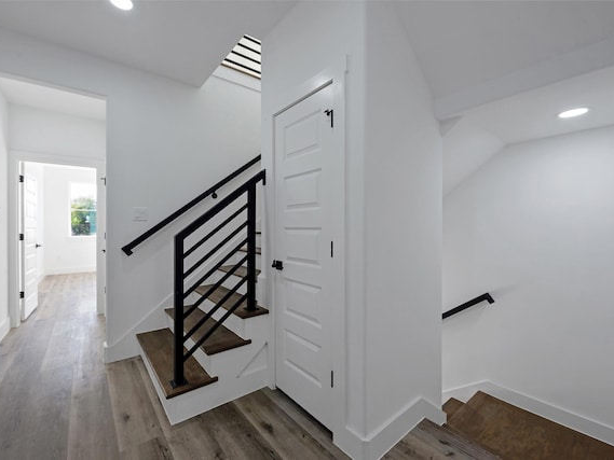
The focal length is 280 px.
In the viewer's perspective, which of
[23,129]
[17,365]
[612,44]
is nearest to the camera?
[612,44]

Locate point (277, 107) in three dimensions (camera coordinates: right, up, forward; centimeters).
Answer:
(-21, 85, 194)

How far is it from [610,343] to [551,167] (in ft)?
4.67

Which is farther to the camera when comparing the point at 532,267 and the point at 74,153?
the point at 74,153

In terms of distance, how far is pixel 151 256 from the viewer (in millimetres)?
2555

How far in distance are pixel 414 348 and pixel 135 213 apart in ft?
8.07

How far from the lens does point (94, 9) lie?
1.79 metres

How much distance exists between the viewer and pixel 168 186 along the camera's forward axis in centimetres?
265

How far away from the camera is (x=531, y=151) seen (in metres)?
2.55

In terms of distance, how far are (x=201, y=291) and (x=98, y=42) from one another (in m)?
2.15

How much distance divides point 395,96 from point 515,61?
22.6 inches

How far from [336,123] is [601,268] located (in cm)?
240

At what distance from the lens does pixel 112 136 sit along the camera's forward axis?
2.34m

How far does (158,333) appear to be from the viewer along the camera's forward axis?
2.48 meters

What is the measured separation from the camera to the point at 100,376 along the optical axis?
207 centimetres

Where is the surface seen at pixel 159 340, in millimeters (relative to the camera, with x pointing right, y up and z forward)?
(-1245, -932, 2312)

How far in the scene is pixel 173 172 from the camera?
267 centimetres

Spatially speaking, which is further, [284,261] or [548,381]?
[548,381]

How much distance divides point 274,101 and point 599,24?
1630 mm

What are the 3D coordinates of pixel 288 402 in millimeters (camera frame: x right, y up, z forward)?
(-125, -1126, 1834)

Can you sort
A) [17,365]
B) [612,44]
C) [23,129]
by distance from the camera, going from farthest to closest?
[23,129], [17,365], [612,44]

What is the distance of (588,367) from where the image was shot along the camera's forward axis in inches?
91.5

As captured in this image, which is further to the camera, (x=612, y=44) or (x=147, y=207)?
(x=147, y=207)
